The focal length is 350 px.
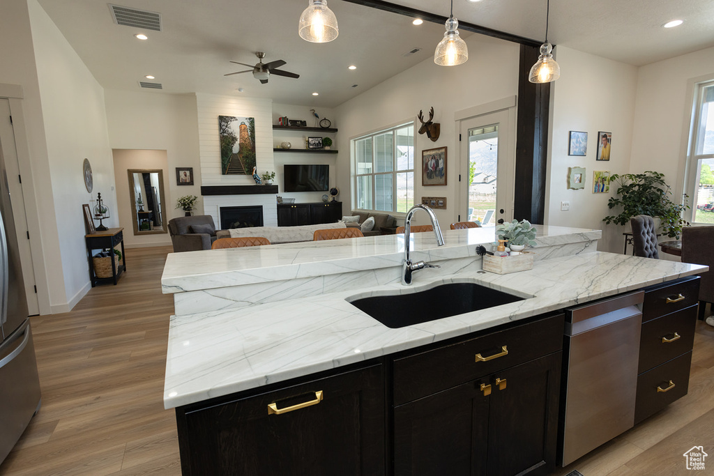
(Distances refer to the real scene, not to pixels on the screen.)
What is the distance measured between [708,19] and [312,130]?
6.64m

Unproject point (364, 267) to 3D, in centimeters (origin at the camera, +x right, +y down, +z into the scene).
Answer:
(3, 14, 162)

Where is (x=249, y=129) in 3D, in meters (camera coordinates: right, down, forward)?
(-2.31, -2.33, 7.49)

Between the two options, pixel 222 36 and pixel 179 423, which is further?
pixel 222 36

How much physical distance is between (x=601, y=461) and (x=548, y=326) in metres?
0.89

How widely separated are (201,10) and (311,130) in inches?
180

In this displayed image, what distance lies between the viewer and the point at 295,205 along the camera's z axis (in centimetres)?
811

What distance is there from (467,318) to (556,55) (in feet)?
13.1

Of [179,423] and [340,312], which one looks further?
[340,312]

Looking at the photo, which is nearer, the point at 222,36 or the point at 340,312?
the point at 340,312

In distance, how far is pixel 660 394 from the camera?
1.86 meters

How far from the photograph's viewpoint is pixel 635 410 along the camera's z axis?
5.73 ft

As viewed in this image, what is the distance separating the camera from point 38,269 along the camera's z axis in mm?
3617

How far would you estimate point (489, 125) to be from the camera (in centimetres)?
443

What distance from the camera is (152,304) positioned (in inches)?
158

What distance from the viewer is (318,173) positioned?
27.8ft

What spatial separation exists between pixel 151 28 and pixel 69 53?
1.43 m

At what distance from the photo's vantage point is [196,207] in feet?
25.5

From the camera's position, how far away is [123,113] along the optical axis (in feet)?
23.5

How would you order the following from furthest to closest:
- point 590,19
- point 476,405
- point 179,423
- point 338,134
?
1. point 338,134
2. point 590,19
3. point 476,405
4. point 179,423

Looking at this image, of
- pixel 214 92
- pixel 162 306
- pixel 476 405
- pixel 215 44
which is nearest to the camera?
pixel 476 405

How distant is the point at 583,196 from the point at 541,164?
885mm

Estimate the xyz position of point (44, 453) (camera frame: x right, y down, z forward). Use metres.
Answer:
(-1.55, 1.07, 1.74)
